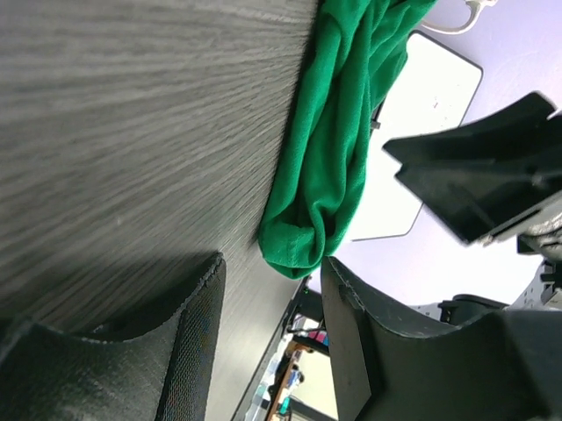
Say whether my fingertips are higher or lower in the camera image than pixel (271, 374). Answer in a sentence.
In the camera image, the fingertips appear higher than pixel (271, 374).
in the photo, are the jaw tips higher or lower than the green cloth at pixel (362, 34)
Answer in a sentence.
The jaw tips are lower in the photo.
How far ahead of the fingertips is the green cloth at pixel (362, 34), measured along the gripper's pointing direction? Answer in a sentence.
The along-axis distance from the fingertips to the green cloth works out to 8.6 centimetres.
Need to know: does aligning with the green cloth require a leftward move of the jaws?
no
